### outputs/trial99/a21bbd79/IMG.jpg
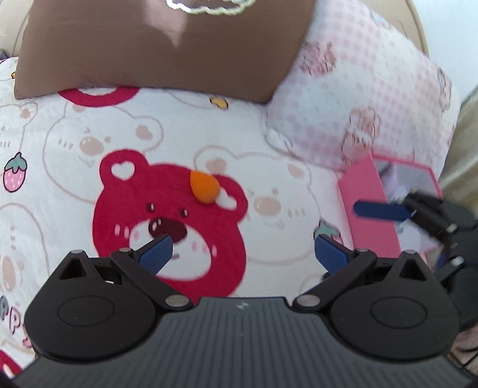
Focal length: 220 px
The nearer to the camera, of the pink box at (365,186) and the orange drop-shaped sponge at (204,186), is the orange drop-shaped sponge.
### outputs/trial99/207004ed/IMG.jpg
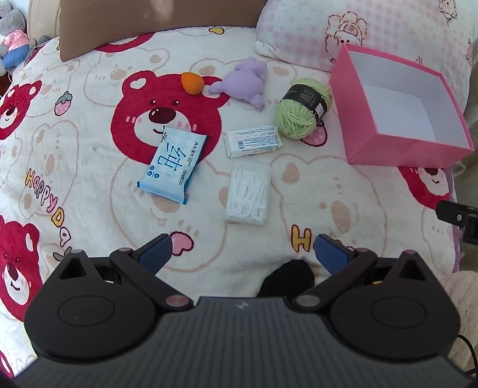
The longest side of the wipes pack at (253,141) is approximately 88 mm.
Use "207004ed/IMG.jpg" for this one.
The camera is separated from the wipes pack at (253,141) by 345 mm.
